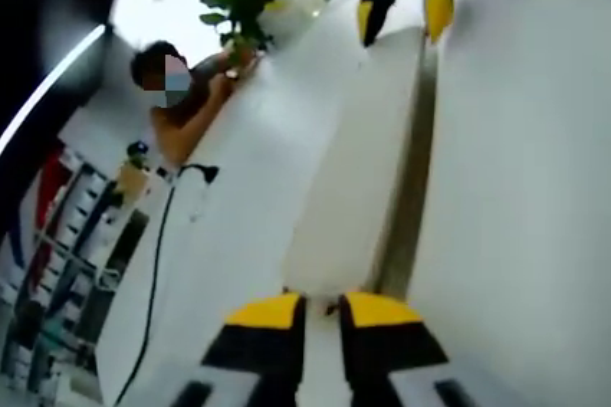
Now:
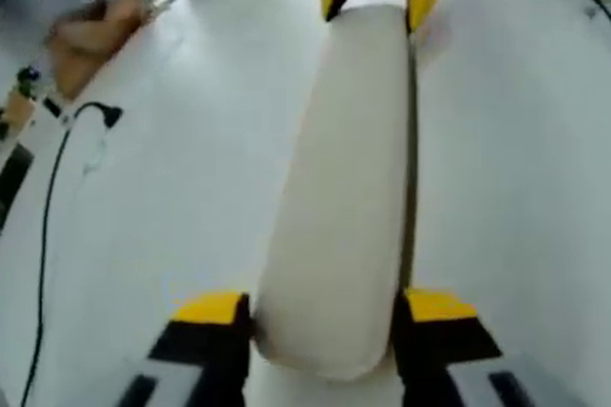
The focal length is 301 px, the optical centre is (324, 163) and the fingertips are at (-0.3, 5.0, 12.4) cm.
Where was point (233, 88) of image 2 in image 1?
[308, 131]
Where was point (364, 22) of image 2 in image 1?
[394, 43]
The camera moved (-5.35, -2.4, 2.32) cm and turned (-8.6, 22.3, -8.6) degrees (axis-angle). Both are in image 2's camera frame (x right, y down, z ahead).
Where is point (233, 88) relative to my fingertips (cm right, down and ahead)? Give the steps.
In image 1: (308, 131)
Lens distortion: too large to triangulate
Depth by eye ≈ 27.7 cm
Right of the camera ≈ -8.8 cm
Down from the camera ≈ -7.3 cm
From the fingertips = (right, down, depth) - fingertips = (-8.8, -7.3, 27.7) - (-0.3, 5.0, 12.4) = (-8.5, -12.3, 15.3) cm
Between the fingers? no
